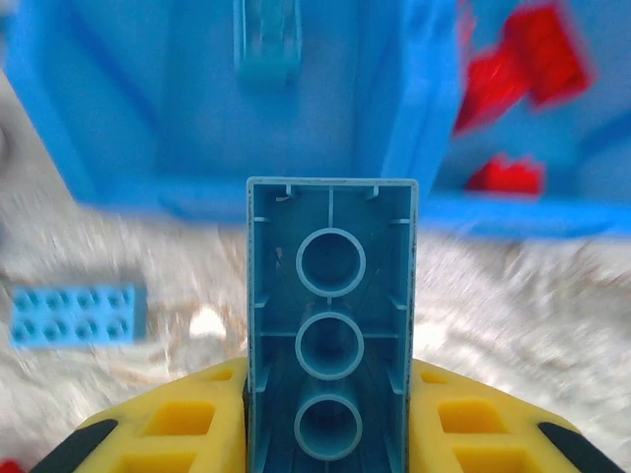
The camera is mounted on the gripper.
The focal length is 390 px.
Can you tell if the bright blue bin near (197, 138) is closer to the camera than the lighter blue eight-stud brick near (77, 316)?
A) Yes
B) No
B
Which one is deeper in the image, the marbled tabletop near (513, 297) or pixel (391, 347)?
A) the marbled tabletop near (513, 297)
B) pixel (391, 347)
A
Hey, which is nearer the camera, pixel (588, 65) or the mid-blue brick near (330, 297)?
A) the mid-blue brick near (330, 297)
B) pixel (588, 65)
A
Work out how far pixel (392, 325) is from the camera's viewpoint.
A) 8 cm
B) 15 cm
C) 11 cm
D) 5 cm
A
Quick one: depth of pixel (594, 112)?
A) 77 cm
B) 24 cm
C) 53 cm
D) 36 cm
B
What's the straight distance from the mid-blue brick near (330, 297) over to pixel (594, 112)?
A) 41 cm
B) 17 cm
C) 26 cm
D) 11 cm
C
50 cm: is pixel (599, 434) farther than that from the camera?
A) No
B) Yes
A
